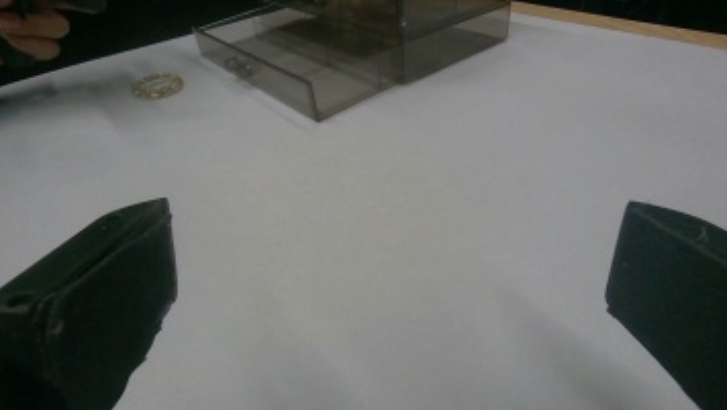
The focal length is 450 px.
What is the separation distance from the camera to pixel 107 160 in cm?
30.1

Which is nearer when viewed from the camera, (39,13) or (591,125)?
(591,125)

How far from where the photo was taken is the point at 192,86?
39.0 centimetres

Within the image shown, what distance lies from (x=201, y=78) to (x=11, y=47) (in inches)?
5.85

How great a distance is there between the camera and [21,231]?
0.245 meters

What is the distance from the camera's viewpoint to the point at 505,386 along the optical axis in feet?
0.513

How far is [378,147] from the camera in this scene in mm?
284

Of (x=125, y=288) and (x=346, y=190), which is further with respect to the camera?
(x=346, y=190)

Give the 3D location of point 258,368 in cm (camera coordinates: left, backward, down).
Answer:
(4.0, -16.8, 6.2)

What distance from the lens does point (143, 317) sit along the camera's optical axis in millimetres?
78

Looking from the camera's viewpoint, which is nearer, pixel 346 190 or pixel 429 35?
pixel 346 190

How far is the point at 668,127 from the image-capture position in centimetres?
27.6

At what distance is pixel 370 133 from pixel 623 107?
0.169m

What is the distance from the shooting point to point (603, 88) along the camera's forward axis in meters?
0.322

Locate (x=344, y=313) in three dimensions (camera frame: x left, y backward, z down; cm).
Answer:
(0.8, -18.6, 4.5)

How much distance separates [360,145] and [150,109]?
0.195 m

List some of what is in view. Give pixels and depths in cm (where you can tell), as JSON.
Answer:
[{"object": "box", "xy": [372, 9], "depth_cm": 34.0}, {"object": "bracelet", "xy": [158, 86]}]

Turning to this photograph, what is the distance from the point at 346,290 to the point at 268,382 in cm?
5.0
